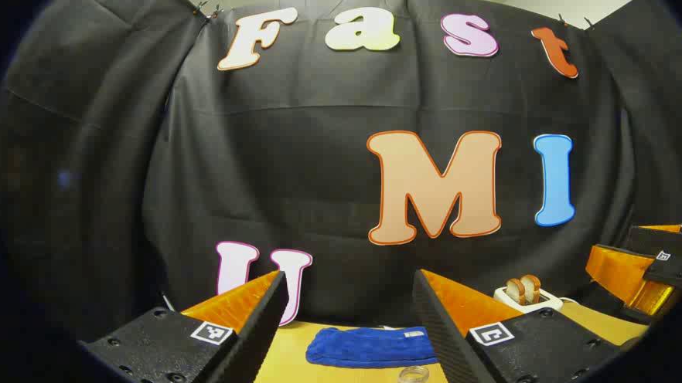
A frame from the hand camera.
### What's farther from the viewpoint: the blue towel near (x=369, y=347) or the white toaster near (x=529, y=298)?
The blue towel lies farther out.

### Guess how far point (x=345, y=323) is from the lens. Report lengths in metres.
Approximately 0.635 metres.

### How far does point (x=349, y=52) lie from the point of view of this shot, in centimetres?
I'd say 59.8 centimetres.

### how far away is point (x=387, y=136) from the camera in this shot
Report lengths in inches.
That's 22.5 inches.

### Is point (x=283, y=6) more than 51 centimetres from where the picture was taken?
yep

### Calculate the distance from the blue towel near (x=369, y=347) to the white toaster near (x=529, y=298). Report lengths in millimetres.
It comes to 382 millimetres.

